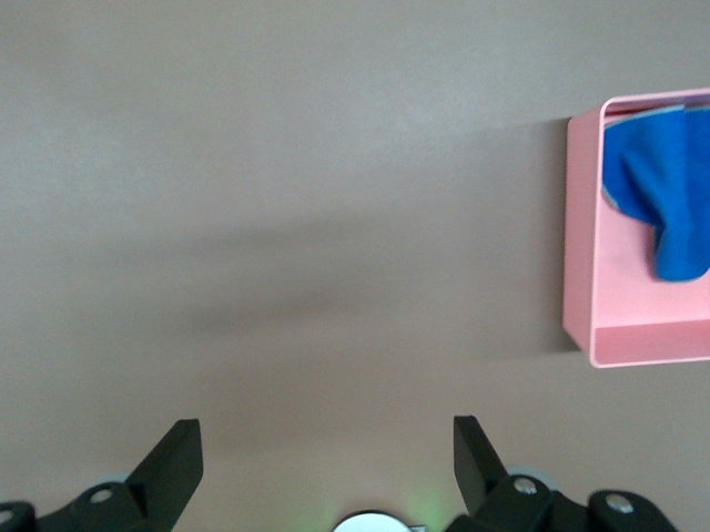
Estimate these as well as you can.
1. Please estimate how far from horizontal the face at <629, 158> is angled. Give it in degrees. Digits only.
48
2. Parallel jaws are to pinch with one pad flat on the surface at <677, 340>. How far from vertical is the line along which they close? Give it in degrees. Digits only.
87
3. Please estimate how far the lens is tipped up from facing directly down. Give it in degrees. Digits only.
14
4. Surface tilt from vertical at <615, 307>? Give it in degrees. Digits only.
90
